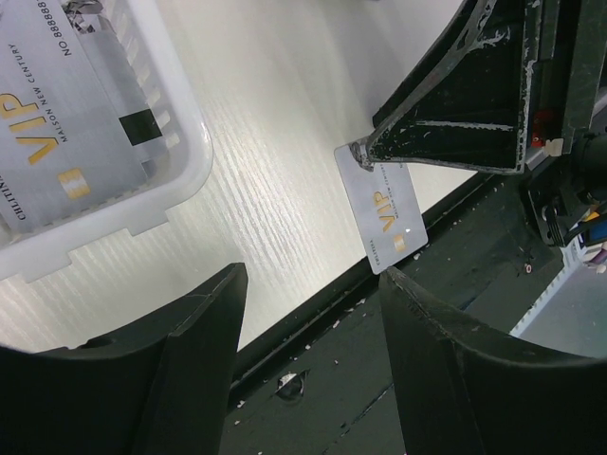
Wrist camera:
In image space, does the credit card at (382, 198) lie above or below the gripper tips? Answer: The credit card at (382, 198) appears above the gripper tips in the camera image.
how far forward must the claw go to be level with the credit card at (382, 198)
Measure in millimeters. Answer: That'd be 91 millimeters.
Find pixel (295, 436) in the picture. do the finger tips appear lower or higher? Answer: The finger tips are higher in the picture.
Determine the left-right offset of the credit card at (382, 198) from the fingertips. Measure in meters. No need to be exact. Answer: It comes to 0.05 meters right.
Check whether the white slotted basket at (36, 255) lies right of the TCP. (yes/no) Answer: No.
